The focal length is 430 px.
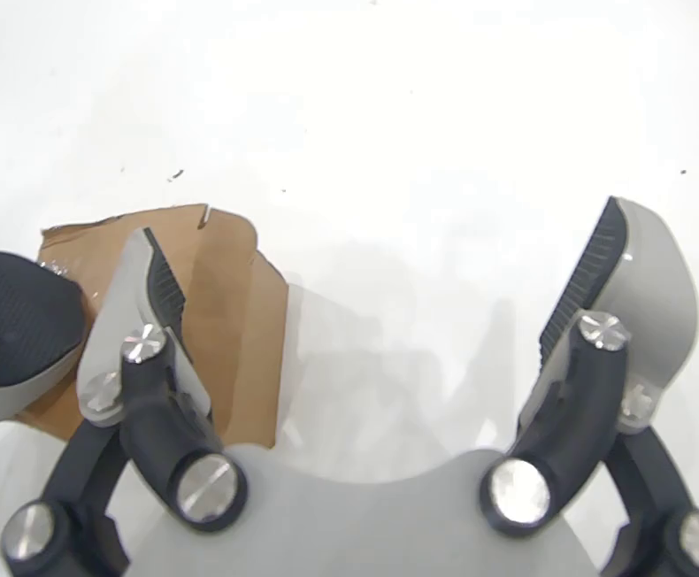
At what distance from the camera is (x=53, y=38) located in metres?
0.351

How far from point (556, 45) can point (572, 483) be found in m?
0.306

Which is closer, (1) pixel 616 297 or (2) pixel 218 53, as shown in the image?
(1) pixel 616 297

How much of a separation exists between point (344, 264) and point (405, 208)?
0.160ft

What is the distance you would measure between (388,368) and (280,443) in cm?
6.2

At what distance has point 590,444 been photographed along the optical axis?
0.229ft

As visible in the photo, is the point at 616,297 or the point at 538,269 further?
the point at 538,269

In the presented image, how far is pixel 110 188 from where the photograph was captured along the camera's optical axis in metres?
0.281

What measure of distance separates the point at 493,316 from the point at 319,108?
0.578 ft

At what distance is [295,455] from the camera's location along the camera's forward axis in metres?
0.213

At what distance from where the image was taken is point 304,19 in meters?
0.314

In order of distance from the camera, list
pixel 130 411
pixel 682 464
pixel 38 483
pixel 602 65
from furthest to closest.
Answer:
1. pixel 602 65
2. pixel 38 483
3. pixel 682 464
4. pixel 130 411

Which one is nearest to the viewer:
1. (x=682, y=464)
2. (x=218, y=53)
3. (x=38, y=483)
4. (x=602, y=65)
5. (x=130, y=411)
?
(x=130, y=411)

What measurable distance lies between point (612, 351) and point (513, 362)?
141 millimetres

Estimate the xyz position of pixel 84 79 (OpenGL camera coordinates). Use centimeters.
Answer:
(-21.8, 17.0, -32.4)

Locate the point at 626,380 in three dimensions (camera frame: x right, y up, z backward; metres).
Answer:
(0.048, -0.016, -0.075)

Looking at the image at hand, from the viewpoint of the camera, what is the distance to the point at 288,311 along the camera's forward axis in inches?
9.25

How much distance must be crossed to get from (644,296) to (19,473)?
281mm

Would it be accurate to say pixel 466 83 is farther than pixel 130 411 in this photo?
Yes

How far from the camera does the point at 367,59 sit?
28.9 centimetres

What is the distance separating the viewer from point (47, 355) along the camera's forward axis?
137mm

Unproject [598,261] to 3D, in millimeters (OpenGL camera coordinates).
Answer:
(53, 6, -88)

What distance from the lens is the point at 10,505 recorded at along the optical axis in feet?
0.731
